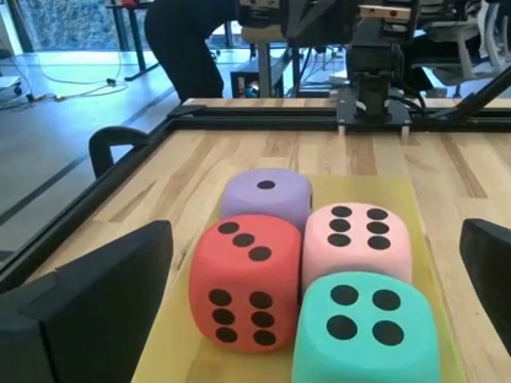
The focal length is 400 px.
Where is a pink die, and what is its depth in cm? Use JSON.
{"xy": [355, 239], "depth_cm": 29.7}
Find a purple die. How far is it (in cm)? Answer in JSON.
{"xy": [268, 192], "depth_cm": 36.5}
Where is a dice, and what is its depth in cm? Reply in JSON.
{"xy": [366, 341], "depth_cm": 21.5}
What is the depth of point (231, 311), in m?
0.283
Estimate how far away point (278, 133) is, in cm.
71.1
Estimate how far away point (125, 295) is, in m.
0.082
